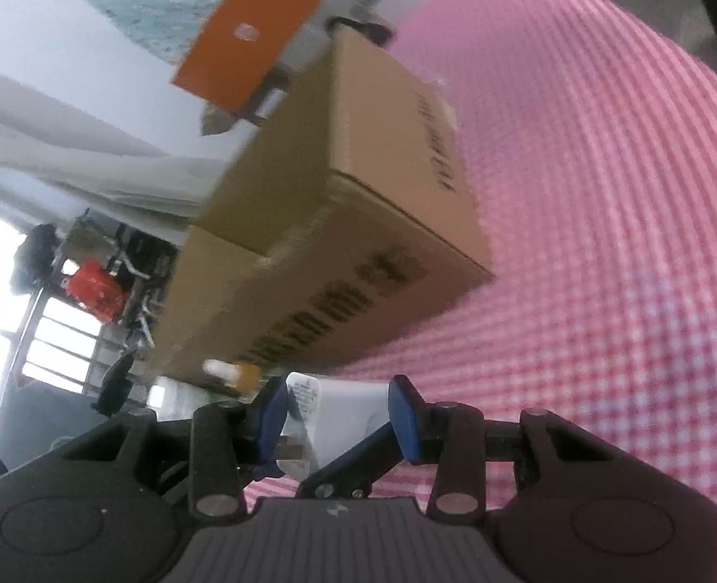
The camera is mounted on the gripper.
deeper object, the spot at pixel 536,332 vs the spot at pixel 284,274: the spot at pixel 284,274
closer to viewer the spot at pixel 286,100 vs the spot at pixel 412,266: the spot at pixel 412,266
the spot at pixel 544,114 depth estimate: 23.2cm
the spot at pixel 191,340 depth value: 28.5cm
